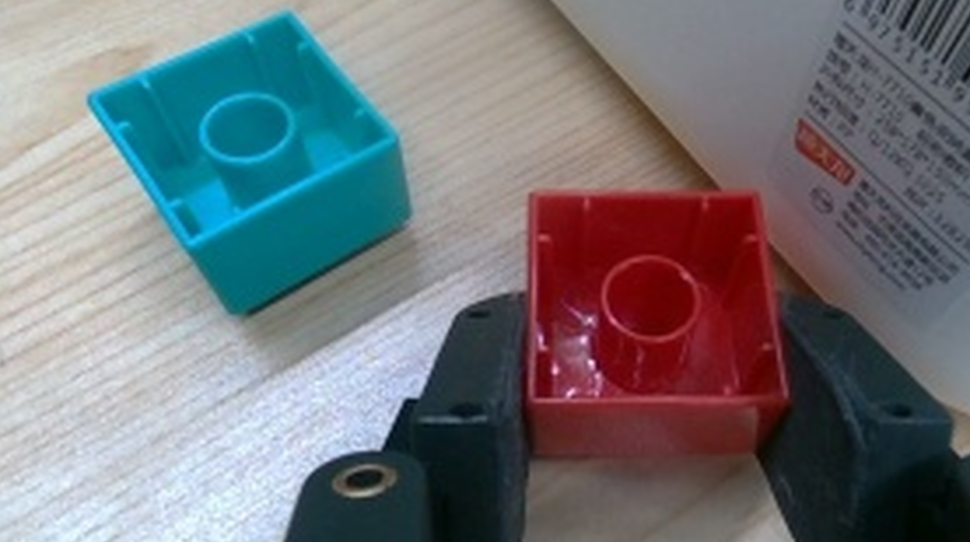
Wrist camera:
**Question:** The red block at (656, 379) is where the teal block at (257, 148) has to end up. Which way does it move, left or right?
Options: right | left
**Answer:** right

**Question:** with the red block at (656, 379) as reference, is the teal block at (257, 148) up or down in the image
Options: down | up
**Answer:** up

**Question:** Given a 0.021 m finger opening, is the teal block at (257, 148) narrow enough?
Options: Yes | No
**Answer:** No

